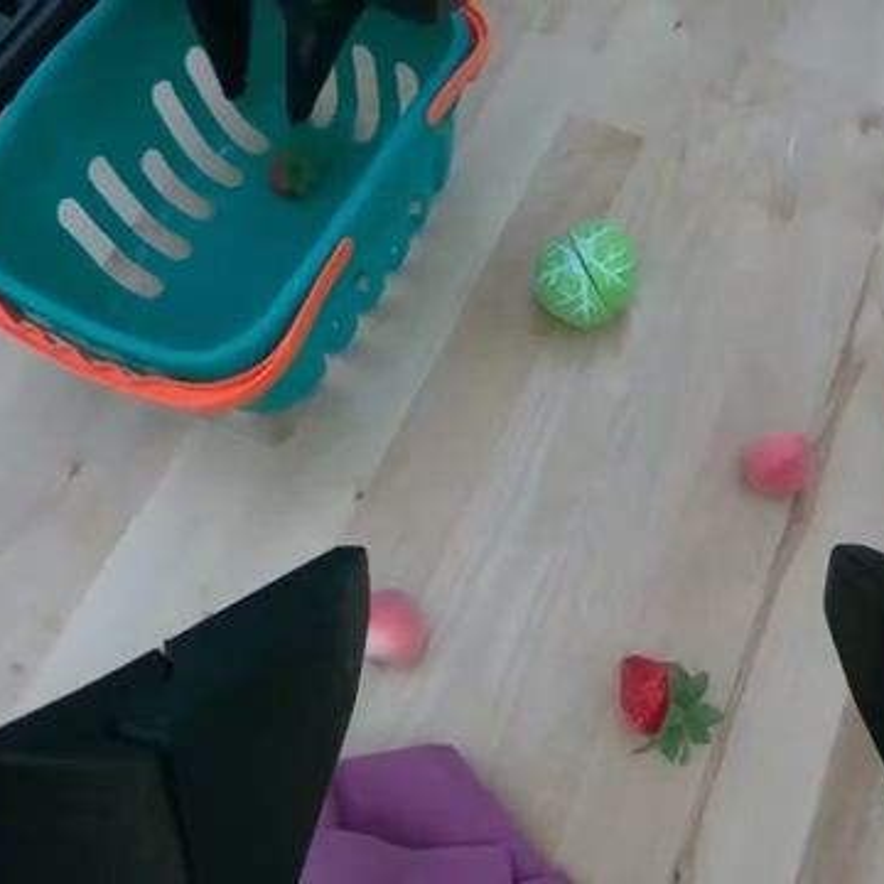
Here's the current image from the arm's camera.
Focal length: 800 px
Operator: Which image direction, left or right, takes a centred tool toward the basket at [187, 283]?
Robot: Left
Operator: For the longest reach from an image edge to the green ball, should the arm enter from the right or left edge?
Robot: Left
